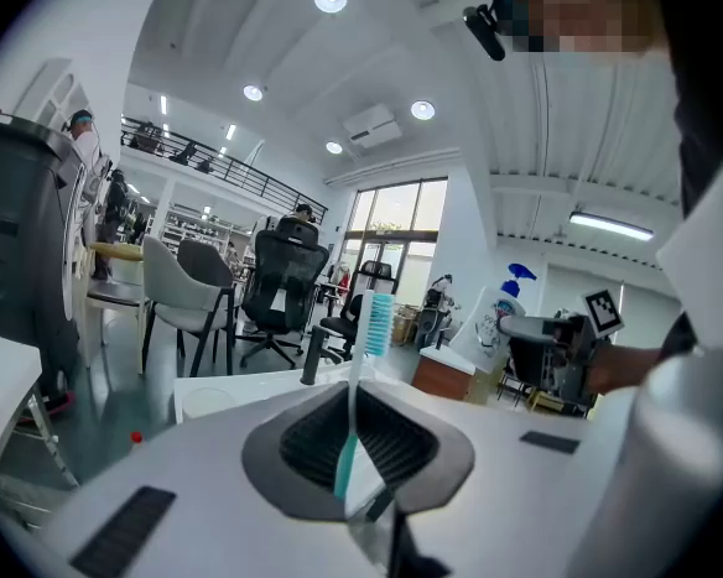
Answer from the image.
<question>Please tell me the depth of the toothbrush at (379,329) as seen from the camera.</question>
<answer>roughly 0.3 feet</answer>
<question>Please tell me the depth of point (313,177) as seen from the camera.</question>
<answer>roughly 19.6 feet</answer>
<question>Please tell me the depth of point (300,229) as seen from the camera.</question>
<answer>roughly 3.8 feet</answer>
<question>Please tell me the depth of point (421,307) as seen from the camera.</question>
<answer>roughly 12.9 feet</answer>
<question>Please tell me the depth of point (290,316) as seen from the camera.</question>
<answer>roughly 4.2 feet</answer>
